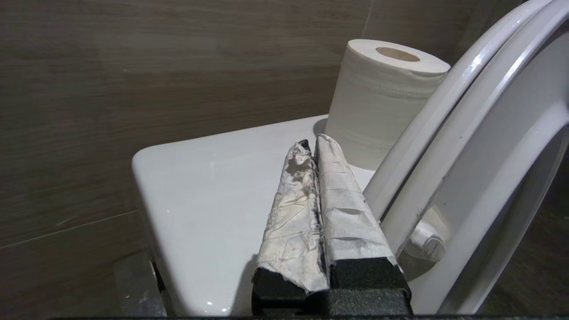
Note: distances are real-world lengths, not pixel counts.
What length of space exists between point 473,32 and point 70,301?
93.8 centimetres

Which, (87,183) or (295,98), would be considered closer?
(87,183)

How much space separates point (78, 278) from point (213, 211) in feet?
1.12

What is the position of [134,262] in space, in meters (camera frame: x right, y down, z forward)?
(-0.119, 0.077, 0.222)

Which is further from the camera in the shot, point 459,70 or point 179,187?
point 179,187

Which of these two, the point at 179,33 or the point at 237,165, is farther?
the point at 179,33

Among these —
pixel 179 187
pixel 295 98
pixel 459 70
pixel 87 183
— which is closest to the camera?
pixel 459 70

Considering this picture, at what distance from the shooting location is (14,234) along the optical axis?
0.33m

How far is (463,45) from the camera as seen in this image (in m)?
0.69

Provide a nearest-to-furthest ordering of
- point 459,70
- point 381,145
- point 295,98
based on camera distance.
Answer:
point 459,70, point 381,145, point 295,98

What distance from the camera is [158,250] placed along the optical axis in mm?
190

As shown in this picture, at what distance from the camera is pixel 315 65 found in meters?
0.46

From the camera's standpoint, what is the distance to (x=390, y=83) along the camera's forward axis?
250 millimetres

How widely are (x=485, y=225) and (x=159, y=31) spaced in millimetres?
337

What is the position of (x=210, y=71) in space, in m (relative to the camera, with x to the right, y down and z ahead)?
(-0.096, -0.114, 0.363)

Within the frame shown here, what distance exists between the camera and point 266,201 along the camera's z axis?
0.762 ft

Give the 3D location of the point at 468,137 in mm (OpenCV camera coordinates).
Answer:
(79, -11, 127)

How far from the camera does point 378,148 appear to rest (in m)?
0.28

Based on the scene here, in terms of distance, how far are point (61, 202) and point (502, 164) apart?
0.43 meters

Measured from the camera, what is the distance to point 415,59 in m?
0.29

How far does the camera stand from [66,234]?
0.37m

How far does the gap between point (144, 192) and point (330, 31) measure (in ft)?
1.16

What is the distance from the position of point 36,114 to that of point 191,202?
0.672 feet
